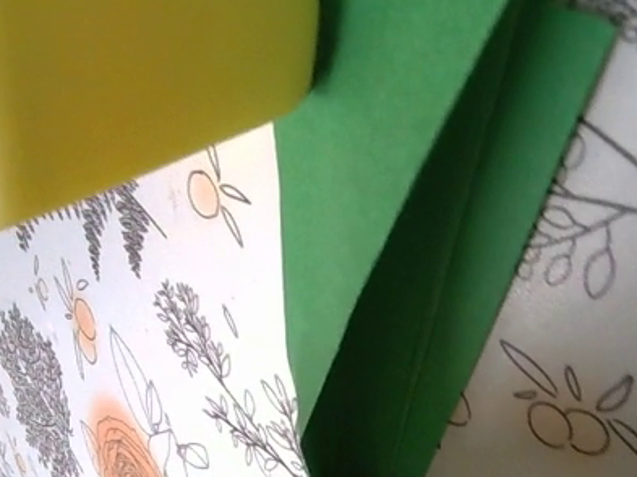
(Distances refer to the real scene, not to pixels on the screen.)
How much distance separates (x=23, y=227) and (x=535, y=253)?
14.6 centimetres

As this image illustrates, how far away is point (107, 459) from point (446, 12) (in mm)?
148

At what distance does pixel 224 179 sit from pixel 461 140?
1.75 inches

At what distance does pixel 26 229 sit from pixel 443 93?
13.8 cm

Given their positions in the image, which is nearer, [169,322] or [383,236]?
[383,236]

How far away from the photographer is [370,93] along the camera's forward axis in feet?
0.232

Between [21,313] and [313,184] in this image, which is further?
[21,313]

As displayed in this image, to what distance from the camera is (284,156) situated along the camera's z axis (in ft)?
0.280

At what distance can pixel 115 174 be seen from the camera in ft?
0.206

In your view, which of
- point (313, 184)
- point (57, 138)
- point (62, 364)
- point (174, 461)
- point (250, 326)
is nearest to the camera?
point (57, 138)

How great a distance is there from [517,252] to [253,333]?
0.051 m

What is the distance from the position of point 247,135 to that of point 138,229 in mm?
41

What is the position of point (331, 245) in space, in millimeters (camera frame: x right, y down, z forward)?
(2, 1, 81)

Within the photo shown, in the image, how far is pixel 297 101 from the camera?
0.240ft

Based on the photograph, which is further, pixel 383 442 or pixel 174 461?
pixel 174 461

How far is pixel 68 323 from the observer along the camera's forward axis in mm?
162

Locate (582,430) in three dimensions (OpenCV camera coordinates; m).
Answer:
(0.027, 0.020, 0.064)

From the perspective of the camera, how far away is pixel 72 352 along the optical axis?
0.164 meters

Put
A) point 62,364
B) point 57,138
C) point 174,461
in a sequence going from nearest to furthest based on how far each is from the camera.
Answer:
point 57,138 → point 174,461 → point 62,364

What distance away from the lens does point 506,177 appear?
0.208 ft

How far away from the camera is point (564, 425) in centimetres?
6.5

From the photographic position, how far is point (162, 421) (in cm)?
13.5

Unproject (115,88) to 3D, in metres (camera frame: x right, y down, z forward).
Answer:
(-0.019, -0.014, 0.059)
